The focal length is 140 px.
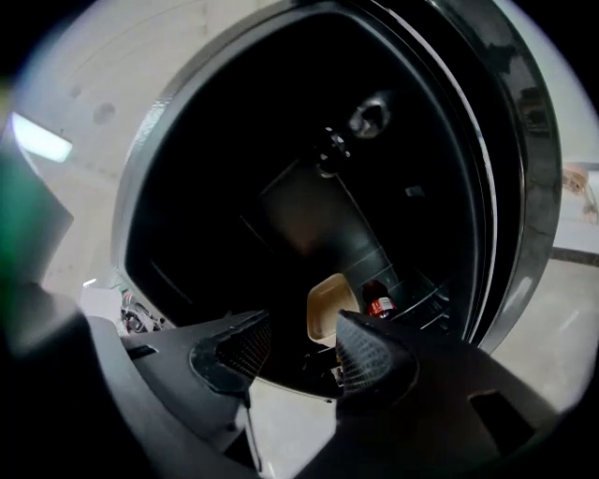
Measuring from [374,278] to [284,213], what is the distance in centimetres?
36.2

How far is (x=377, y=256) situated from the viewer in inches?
16.42

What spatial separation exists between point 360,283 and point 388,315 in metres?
0.216

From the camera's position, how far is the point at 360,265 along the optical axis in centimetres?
43.3

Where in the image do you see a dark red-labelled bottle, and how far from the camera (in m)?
(376, 302), 0.268 m

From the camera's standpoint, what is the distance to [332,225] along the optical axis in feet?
1.360

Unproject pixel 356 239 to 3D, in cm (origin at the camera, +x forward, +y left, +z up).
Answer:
(42.2, -17.0, 0.2)

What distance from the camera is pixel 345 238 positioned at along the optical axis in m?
0.424

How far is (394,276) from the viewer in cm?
41.1

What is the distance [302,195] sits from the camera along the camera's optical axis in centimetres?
39.0

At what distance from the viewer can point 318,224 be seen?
417 mm

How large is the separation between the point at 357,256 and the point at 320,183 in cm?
25.5

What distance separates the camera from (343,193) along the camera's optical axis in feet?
1.246

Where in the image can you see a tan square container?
[327, 308]

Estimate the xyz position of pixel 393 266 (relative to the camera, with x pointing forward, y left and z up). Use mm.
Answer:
(399, -292, -84)
